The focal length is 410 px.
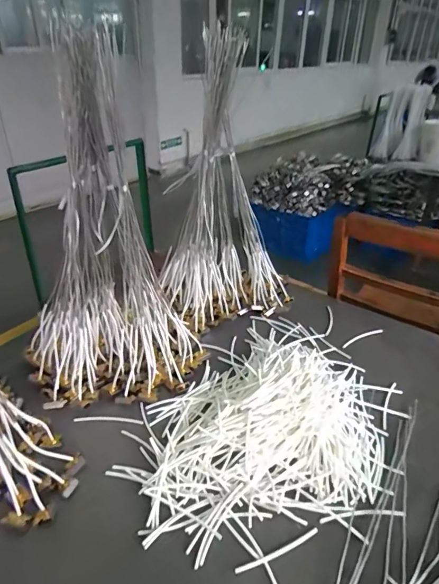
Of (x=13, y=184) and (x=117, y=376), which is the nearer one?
(x=117, y=376)

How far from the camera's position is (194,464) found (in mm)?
646

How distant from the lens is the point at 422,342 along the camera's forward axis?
3.021 ft

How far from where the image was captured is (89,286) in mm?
809

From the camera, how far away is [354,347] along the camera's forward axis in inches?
36.07

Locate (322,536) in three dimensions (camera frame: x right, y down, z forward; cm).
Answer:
(14.3, 33.9, 56.5)

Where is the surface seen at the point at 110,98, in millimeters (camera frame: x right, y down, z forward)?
(-157, -281, 590)

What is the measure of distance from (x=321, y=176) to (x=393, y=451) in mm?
2398

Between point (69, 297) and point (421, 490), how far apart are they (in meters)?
0.67

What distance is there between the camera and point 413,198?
2592 mm

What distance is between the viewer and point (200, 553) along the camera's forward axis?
0.54 metres

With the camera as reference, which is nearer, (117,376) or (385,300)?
(117,376)

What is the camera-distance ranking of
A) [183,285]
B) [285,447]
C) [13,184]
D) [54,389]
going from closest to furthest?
[285,447] < [54,389] < [183,285] < [13,184]

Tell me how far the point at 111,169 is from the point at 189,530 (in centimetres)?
57.8

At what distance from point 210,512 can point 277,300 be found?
560 mm

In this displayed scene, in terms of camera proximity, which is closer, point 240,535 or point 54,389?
point 240,535

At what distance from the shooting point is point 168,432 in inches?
28.25

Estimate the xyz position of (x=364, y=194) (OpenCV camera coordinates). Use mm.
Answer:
(978, -657, 2745)

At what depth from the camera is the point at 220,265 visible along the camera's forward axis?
1.05 meters

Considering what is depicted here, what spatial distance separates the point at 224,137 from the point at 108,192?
28.5cm

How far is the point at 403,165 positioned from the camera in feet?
7.82

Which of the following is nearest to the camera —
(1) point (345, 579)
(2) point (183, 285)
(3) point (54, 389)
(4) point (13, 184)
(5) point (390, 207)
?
(1) point (345, 579)

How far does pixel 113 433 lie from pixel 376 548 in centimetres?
43.8
